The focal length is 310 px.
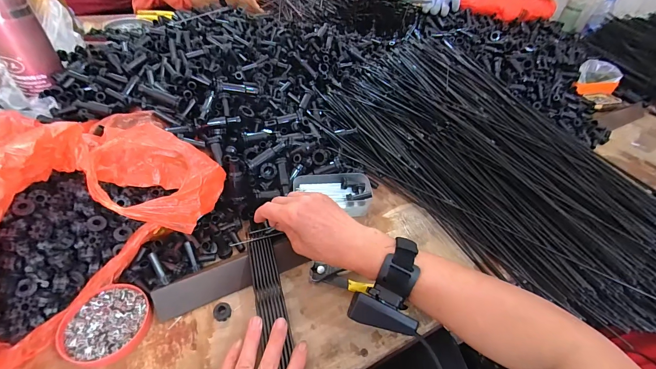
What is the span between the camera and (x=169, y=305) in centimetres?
35.0

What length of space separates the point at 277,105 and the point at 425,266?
0.40m

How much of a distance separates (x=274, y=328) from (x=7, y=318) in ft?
0.89

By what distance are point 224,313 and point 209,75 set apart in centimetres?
38.1

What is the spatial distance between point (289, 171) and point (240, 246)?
0.14m

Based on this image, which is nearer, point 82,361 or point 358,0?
point 82,361

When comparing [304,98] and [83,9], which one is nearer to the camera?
[304,98]

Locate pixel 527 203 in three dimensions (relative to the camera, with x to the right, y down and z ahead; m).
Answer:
(0.292, 0.027, 0.442)

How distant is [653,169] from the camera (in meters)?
0.65

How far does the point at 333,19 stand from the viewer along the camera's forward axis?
0.84 metres

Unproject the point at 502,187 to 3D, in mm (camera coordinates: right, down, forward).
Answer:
(269, 5, 468)

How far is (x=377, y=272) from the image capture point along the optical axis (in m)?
0.31

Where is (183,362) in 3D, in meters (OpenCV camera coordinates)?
(-0.149, 0.183, 0.318)

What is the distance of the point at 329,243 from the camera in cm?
32.5

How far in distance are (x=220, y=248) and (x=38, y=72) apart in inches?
16.22

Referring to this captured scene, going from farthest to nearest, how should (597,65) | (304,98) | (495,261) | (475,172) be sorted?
1. (597,65)
2. (304,98)
3. (475,172)
4. (495,261)

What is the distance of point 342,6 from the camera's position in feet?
2.86

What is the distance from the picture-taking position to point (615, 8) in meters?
1.24

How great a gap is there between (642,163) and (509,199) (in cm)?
48.6

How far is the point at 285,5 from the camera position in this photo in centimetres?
96.5

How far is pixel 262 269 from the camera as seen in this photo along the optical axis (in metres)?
0.37

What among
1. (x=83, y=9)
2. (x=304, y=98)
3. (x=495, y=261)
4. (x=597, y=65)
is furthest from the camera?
(x=83, y=9)

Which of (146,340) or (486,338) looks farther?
(146,340)
